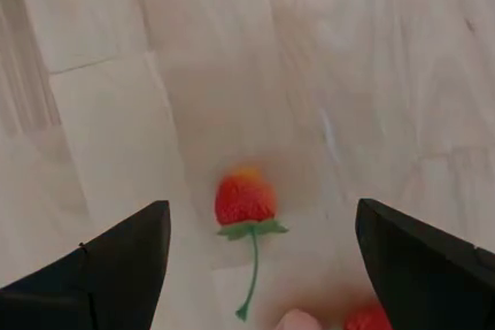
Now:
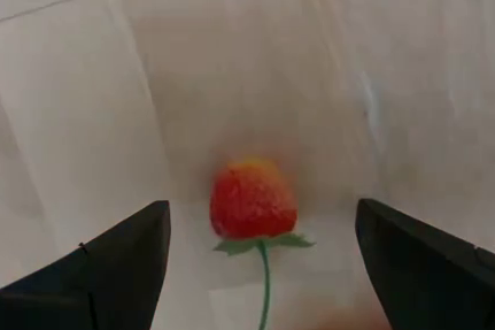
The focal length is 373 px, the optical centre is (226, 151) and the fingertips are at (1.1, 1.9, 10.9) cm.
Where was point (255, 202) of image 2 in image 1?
[247, 200]
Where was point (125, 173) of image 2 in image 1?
[153, 179]
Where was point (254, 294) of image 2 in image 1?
[246, 271]
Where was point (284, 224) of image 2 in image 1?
[267, 212]
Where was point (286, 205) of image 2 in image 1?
[268, 199]
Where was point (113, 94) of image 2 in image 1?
[146, 122]
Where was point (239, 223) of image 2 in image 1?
[235, 215]
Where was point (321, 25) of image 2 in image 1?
[292, 76]
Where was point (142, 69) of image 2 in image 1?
[169, 104]
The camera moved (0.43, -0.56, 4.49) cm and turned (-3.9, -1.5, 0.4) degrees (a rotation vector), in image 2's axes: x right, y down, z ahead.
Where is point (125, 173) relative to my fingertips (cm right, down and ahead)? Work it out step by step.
Same point in image 1: (153, 179)
Lens distortion: small
Corrected for the turn = (153, 179) rotated by (3.9, 1.5, -0.4) degrees = (163, 154)
Parallax in x = 163 - 125 = 38 px
Pixels from centre = 163 - 226 = -63 px
Depth = (focal length * move right - pixels from centre * move ahead) / parallax = (373 * 0.43 - (-63) * 4.49) / 38 = (160.39 - (-282.87)) / 38 = 443.26 / 38 = 11.7 cm
Right of the camera = (x - centre x) * depth / focal length = (125 - 226) * 11.7 / 373 = -3.2 cm
Down from the camera = (y - centre y) * depth / focal length = (173 - 151) * 11.7 / 373 = 0.7 cm
From the fingertips = (right, down, depth) - fingertips = (-3.2, 0.7, 11.7) - (1.1, 1.9, 10.9) = (-4.3, -1.2, 0.8) cm
Would the fingertips close on that exact spot? maybe
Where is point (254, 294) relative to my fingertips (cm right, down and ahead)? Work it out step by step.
Same point in image 1: (246, 271)
Lens distortion: small
Corrected for the turn = (246, 271) rotated by (3.9, 1.5, -0.4) degrees = (256, 244)
Parallax in y = 244 - 294 = -50 px
Pixels from centre = 244 - 151 = 93 px
Depth = (focal length * move down - pixels from centre * move ahead) / parallax = (373 * (-0.56) - 93 * 4.49) / (-50) = (-208.88 - 417.57) / (-50) = -626.45 / (-50) = 12.5 cm
Right of the camera = (x - centre x) * depth / focal length = (254 - 226) * 12.5 / 373 = 0.9 cm
Down from the camera = (y - centre y) * depth / focal length = (294 - 151) * 12.5 / 373 = 4.8 cm
From the fingertips = (right, down, depth) - fingertips = (0.9, 4.8, 12.5) - (1.1, 1.9, 10.9) = (-0.2, 2.9, 1.6) cm
Would the fingertips close on that exact spot? no
